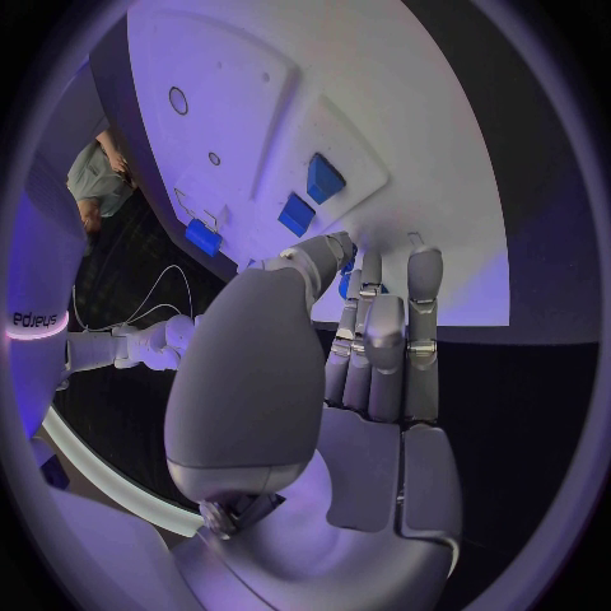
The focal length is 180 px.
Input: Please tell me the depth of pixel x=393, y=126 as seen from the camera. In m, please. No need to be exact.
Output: Approximately 0.06m.
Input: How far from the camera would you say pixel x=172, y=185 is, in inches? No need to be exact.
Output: The camera is 8in from pixel x=172, y=185.
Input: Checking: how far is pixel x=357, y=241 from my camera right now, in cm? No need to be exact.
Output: 14cm, roughly.
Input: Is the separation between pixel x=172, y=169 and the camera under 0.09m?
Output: Nope
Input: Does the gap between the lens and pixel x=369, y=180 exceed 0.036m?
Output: Yep
